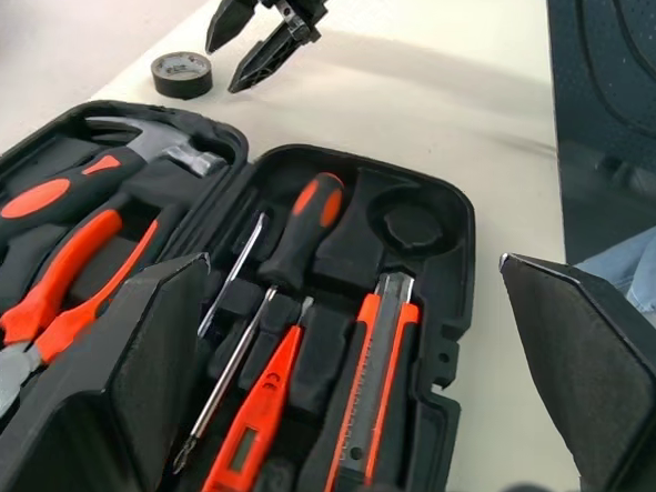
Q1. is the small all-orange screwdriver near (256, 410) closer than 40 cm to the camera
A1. yep

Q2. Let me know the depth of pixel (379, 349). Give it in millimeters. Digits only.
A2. 197

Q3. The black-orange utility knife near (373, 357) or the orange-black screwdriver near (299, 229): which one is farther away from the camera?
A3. orange-black screwdriver

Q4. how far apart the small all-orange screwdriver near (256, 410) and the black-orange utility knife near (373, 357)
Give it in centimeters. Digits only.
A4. 5.5

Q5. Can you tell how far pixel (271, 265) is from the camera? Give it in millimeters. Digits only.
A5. 223

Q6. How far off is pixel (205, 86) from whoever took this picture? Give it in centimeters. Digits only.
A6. 36.5

